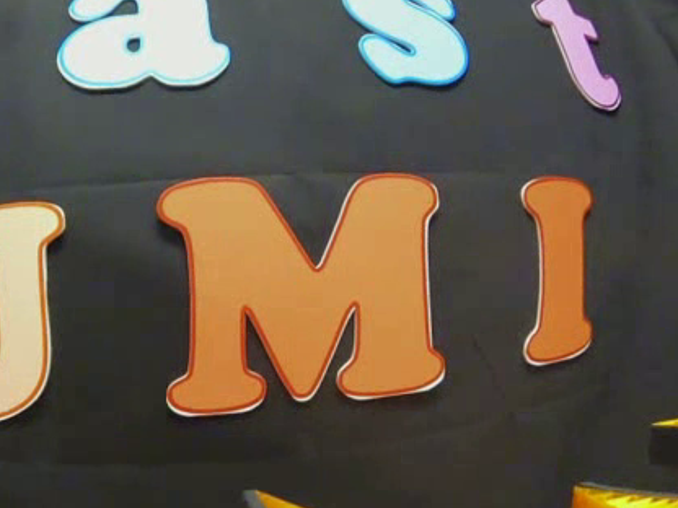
- The spot at <554, 235> is how far from the camera? Give it in cm. No need to be exact.
- approx. 73 centimetres
- Quick one: depth of the spot at <5, 479>? Give it in cm. No need to be exact.
- approx. 48 centimetres
- what depth is the spot at <470, 207> at
Give it in cm. No need to be exact.
- approx. 70 centimetres
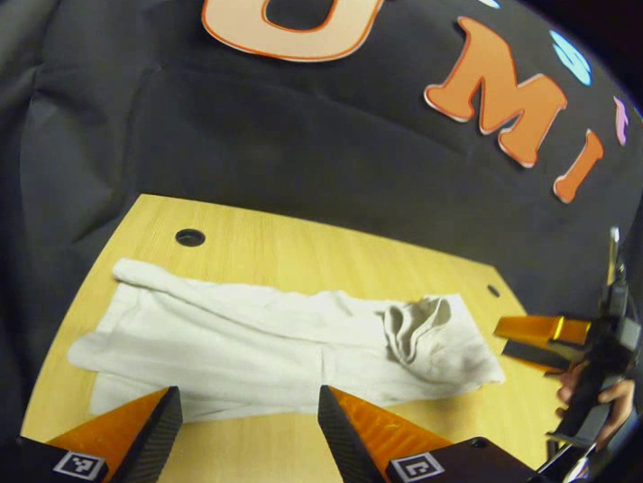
- The spot at <222, 243> is how far from the camera? Give it in cm. No need to be exact.
- approx. 55 centimetres
- Quick one: depth of the white trousers @ <270, 349>? Give it in cm. No need to be exact.
- approx. 37 centimetres
- what depth is the spot at <255, 408> at
Give it in cm. No need to be exact.
- approx. 28 centimetres
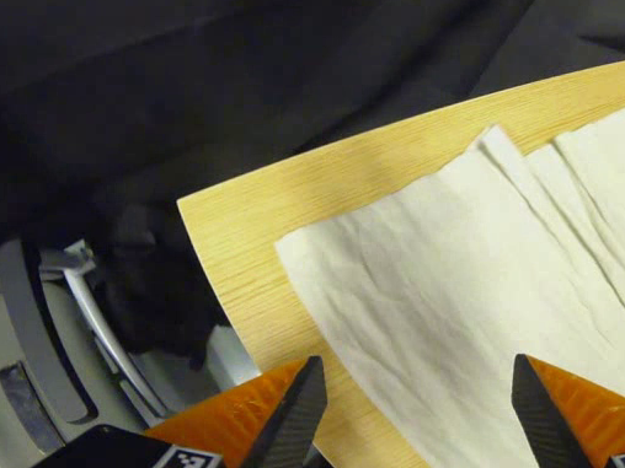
- The wooden table @ <261, 218> is how far from the camera? Give it in cm. No need to be exact.
- approx. 29 centimetres
- Quick one: depth of the spot at <208, 7>? Give it in cm. No need to be exact.
- approx. 45 centimetres
- what depth is the spot at <565, 436> at
Give it in cm. No need to be exact.
- approx. 8 centimetres
